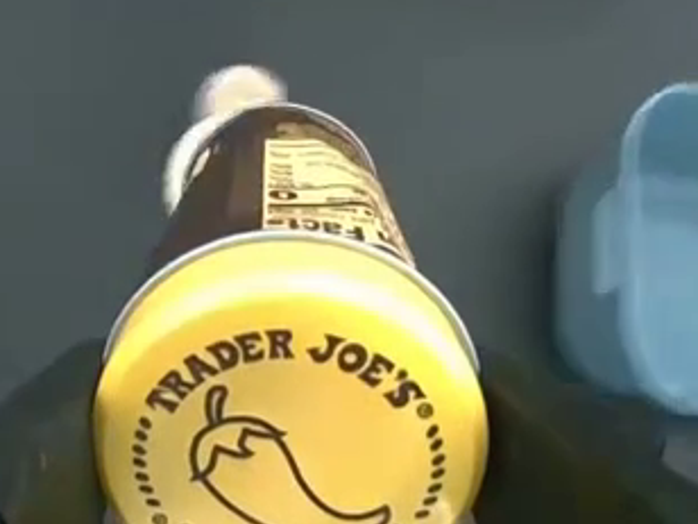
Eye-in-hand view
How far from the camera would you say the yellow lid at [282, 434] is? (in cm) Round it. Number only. 9
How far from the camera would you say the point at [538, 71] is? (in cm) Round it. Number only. 44
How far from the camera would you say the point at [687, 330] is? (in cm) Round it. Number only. 43
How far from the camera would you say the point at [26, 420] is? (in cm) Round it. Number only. 7
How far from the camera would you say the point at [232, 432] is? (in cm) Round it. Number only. 9
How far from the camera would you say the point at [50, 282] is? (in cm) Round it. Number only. 34
